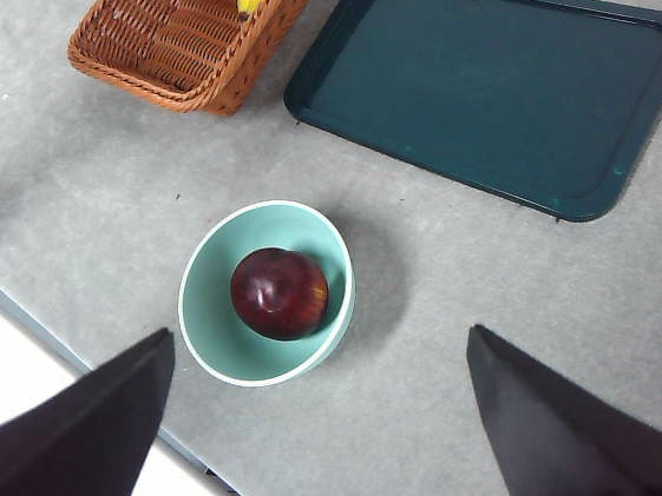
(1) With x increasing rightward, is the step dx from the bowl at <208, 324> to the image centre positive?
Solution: Yes.
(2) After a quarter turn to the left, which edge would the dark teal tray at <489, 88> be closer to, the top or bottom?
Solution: Top.
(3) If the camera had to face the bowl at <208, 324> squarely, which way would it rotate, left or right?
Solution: Left.
